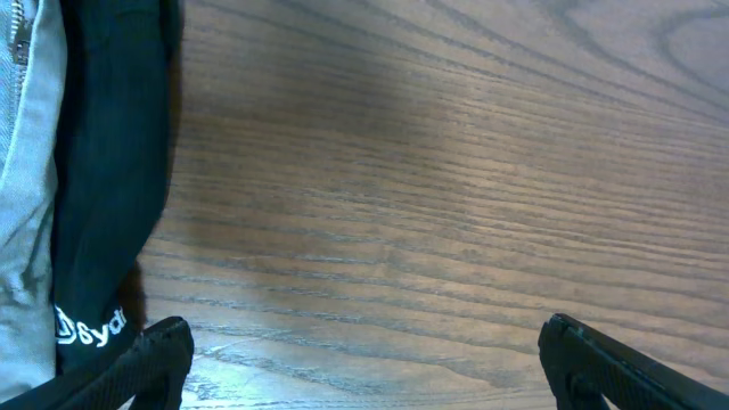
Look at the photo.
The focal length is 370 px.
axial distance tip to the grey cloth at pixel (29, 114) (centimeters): 6.8
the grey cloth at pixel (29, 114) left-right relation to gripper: left
